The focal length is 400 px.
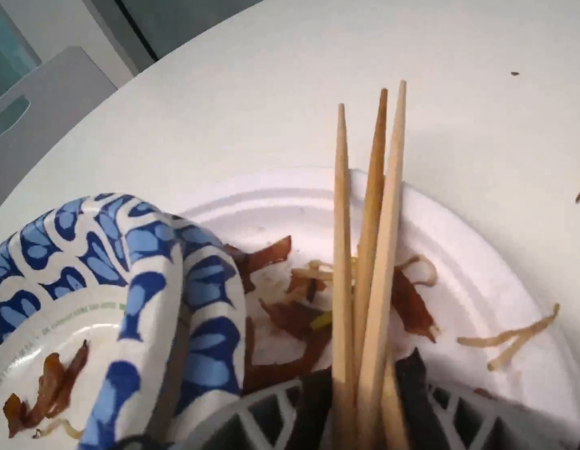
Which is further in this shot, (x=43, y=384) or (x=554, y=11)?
(x=554, y=11)

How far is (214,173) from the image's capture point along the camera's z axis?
0.283 metres

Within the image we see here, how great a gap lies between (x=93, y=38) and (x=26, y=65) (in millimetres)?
1064

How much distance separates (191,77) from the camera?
467 millimetres

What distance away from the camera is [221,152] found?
0.986 feet

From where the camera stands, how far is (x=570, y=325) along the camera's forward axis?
111mm

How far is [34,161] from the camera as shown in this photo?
0.918 m

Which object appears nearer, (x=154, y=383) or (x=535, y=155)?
(x=154, y=383)

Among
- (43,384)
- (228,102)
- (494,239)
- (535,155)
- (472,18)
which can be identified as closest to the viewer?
(494,239)

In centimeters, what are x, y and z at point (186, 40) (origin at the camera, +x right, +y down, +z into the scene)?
(-27.3, -47.7, 105.9)

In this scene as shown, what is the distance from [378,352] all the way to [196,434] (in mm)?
53

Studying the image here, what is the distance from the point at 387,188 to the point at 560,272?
0.233ft

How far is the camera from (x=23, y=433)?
0.585 feet

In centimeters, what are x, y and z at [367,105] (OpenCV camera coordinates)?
(4.9, -8.0, 26.1)

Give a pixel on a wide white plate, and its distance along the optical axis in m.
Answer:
[496, 281], 0.116 m

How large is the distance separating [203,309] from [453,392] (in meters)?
0.076

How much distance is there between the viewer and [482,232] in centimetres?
15.2

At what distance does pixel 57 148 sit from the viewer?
1.710 feet
